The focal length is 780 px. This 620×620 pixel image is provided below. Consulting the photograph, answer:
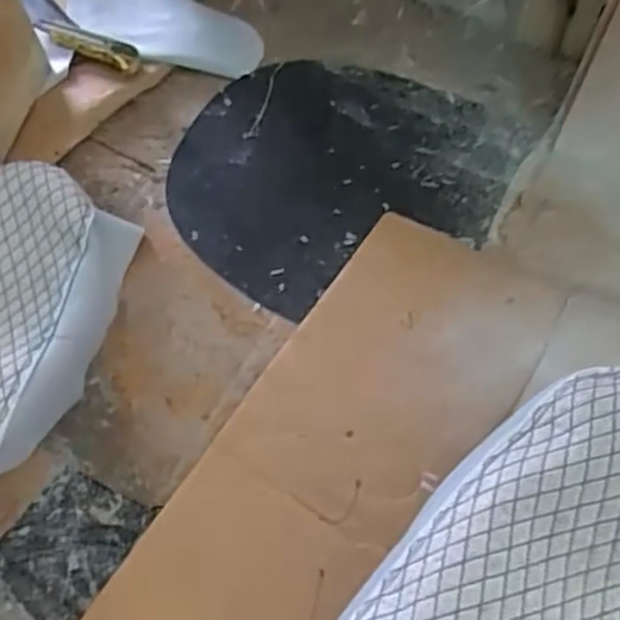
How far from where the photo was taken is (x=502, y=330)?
0.745m

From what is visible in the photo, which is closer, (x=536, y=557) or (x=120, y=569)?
(x=536, y=557)

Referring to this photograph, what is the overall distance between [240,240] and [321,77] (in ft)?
0.834

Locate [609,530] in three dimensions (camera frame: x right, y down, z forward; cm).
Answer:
(18.3, 13.4, 49.3)

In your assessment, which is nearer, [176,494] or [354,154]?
[176,494]

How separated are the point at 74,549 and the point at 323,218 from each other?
0.400 m

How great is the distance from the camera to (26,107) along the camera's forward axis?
2.727 ft

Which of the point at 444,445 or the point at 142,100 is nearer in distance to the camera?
the point at 444,445

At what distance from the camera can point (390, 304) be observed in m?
0.759

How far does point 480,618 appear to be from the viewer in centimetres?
46.9

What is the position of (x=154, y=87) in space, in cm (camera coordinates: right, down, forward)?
(-18.0, -25.7, 88.2)

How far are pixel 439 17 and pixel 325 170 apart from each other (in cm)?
28.4

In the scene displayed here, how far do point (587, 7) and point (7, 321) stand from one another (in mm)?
745

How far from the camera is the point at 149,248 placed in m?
0.780

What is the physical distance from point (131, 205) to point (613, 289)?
491 millimetres

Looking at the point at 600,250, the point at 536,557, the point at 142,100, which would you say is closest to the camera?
the point at 536,557

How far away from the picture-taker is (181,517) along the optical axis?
656 mm

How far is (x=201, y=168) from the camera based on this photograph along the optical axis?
82.6cm

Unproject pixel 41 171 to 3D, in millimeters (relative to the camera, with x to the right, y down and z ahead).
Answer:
(-258, -133, 729)

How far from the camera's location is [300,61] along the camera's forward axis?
36.53 inches

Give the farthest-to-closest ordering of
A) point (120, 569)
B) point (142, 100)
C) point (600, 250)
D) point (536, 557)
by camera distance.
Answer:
point (142, 100) → point (600, 250) → point (120, 569) → point (536, 557)

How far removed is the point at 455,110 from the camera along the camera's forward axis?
90.0 cm

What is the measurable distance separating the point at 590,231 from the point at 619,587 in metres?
0.419
